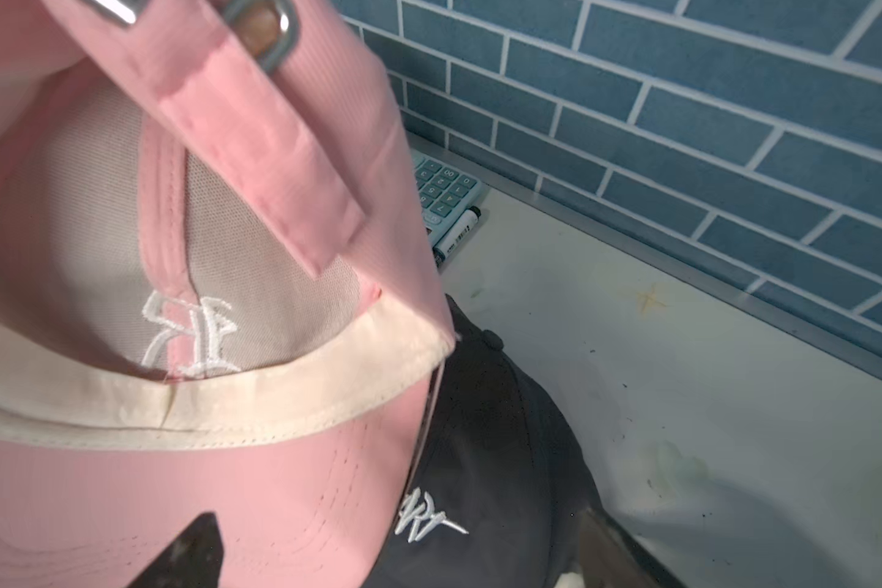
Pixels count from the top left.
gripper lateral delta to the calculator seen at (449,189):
right by 6.2 centimetres
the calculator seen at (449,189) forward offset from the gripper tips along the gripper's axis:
37.4 centimetres
